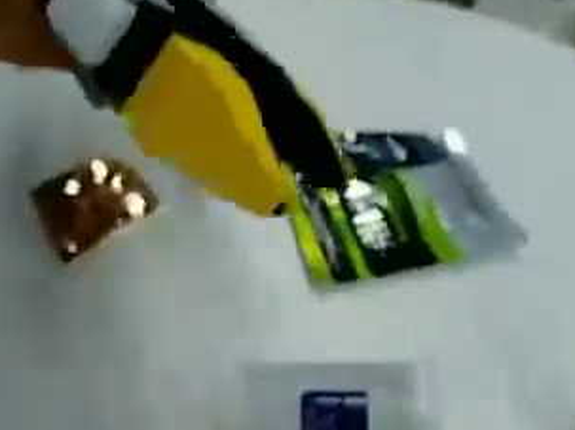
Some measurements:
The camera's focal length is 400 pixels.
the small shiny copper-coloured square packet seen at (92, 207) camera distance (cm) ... 21
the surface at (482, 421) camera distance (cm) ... 18
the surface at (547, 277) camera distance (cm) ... 25
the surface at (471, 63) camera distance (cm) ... 45
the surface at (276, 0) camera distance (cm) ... 46
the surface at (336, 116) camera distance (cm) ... 31
